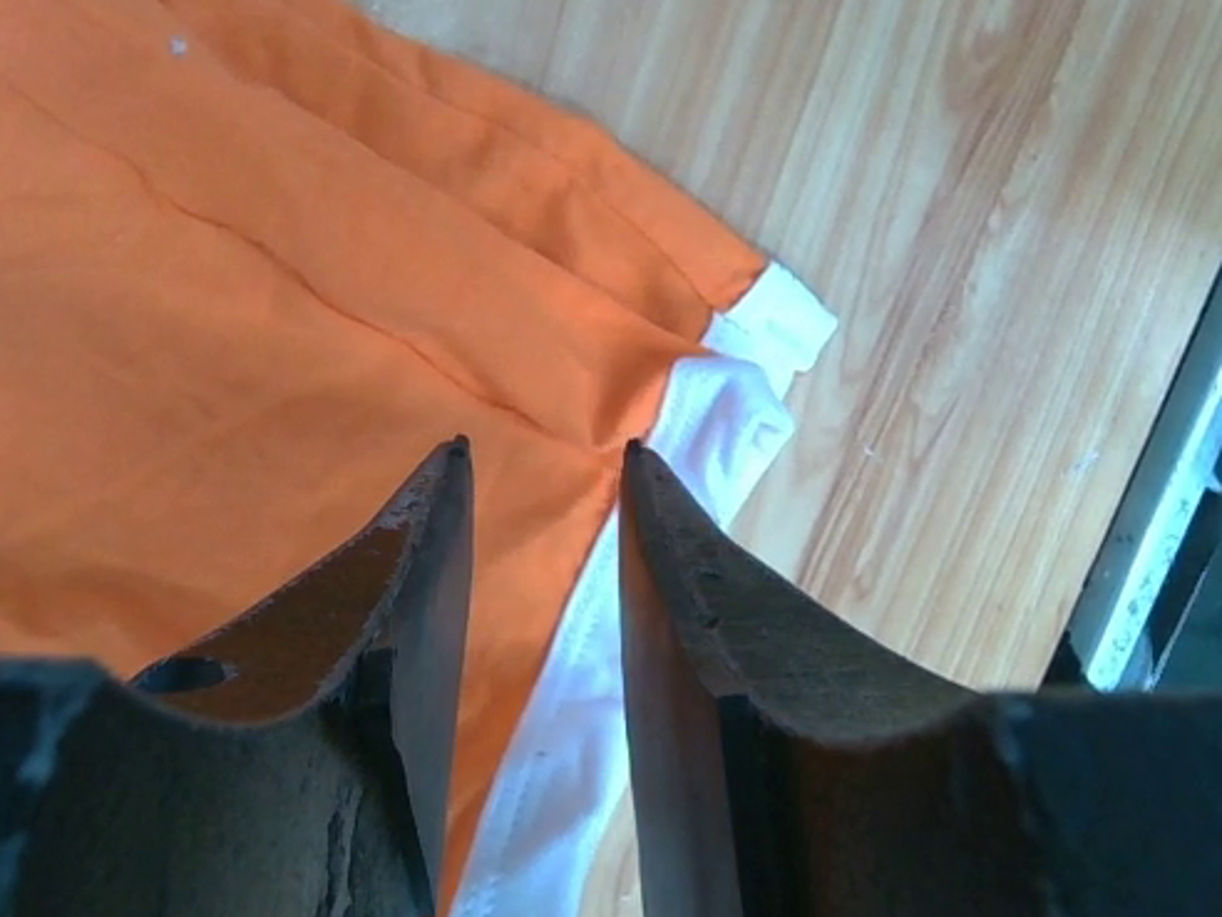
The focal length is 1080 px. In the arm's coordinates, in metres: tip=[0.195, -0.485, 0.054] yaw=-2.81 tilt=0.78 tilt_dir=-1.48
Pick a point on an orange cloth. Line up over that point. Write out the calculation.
Orange cloth: at (28, 257)
Going straight down, the gripper lands at: (505, 426)
Gap right in the picture: about -0.072 m
Gap up in the picture: about 0.027 m
Picture right, in the arm's axes = (cos(yaw), sin(yaw)) = (cos(-2.81), sin(-2.81)) = (-0.946, -0.326)
Picture up, in the arm's axes = (-sin(yaw), cos(yaw)) = (0.326, -0.946)
Move = gap right * picture right + gap up * picture up = -0.072 * (-0.946, -0.326) + 0.027 * (0.326, -0.946) = (0.077, -0.002) m
Target = tip + move = (0.195, -0.485) + (0.077, -0.002) = (0.272, -0.487) m
Length of the move = sqrt(0.077^2 + (-0.002)^2) = 0.077 m
Already lined up (within 0.02 m)? 0.077 >= 0.02, so no
